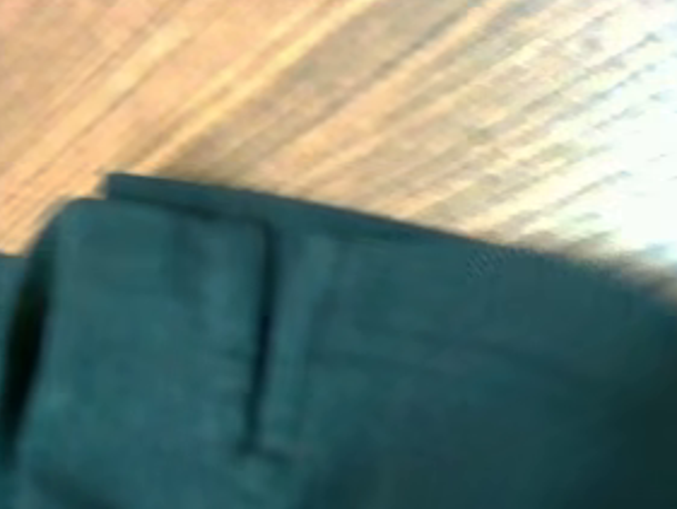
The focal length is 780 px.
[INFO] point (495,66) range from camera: 4.8 in
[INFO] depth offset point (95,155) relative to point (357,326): 1.7 in
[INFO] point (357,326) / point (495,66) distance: 1.9 in
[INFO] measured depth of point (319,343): 5.7 in
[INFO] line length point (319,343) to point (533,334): 1.6 in
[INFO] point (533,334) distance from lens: 4.7 in
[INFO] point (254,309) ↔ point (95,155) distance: 2.4 in
